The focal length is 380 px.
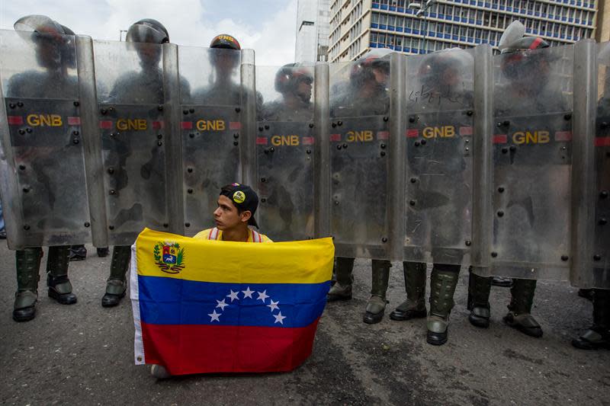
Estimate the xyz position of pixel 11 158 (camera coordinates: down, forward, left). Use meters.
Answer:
(-0.42, 3.49, 2.71)

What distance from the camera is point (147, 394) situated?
2391mm

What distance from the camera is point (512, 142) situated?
3.25 m

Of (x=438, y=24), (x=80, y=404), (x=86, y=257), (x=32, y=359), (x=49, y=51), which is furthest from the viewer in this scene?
(x=438, y=24)

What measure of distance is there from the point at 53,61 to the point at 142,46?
80 centimetres

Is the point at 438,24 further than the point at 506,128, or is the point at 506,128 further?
the point at 438,24

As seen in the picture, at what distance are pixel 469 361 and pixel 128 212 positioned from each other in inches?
134

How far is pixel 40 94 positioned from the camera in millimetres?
3506

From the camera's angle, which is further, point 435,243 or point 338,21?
point 338,21

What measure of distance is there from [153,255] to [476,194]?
8.85 feet

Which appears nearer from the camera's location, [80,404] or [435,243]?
[80,404]

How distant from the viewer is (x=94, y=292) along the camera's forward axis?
446cm

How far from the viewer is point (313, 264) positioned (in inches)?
103

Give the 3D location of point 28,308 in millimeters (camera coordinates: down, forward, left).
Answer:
(1002, 3594, 2631)

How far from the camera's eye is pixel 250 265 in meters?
2.54

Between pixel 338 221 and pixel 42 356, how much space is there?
8.91 ft

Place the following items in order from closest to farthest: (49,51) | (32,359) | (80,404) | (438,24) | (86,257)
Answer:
(80,404)
(32,359)
(49,51)
(86,257)
(438,24)

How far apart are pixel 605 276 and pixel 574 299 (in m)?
1.84

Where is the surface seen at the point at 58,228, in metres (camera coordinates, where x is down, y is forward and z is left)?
(0.25, 3.66, 2.39)

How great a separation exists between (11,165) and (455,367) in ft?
13.9

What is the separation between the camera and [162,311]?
2502 millimetres

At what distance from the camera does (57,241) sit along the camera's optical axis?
145 inches

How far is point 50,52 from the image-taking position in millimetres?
3496
